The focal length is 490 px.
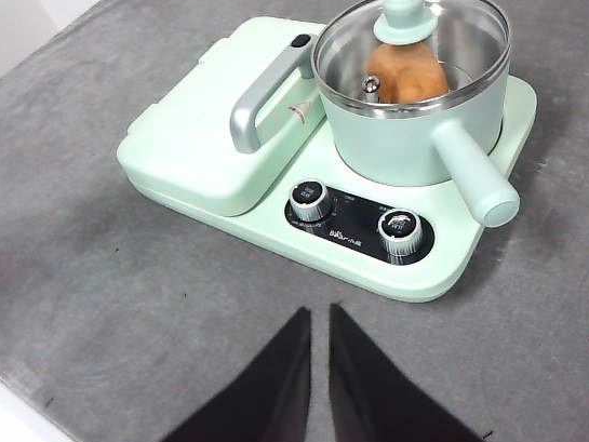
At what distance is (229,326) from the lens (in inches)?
17.34

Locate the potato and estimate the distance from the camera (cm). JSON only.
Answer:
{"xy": [403, 72], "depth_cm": 37.8}

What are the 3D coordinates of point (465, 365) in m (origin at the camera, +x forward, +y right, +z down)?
(0.366, 0.129, 0.109)

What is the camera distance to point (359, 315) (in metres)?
0.41

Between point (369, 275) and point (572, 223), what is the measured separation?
7.49 inches

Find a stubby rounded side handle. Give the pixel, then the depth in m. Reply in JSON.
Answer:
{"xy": [478, 181], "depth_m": 0.317}

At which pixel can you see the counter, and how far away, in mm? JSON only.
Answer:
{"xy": [92, 271], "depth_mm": 523}

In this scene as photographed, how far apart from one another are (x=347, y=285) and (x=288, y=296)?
0.06 meters

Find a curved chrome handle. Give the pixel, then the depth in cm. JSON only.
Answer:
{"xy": [266, 93], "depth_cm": 42.5}

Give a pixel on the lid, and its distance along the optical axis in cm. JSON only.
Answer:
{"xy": [412, 39], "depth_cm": 36.9}

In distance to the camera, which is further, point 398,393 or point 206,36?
point 206,36

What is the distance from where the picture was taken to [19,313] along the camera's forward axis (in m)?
0.51

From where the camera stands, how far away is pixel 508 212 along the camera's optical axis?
312mm

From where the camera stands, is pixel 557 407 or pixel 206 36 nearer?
pixel 557 407

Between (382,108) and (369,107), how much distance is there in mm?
10

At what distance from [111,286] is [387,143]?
31.2 cm

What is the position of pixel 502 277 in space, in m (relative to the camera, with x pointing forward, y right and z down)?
(0.400, 0.172, 0.047)

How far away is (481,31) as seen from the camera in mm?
395

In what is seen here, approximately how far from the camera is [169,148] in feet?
1.55

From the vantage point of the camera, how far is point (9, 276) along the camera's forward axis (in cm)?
55.1

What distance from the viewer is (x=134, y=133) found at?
1.652ft

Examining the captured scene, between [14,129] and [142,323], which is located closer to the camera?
[142,323]
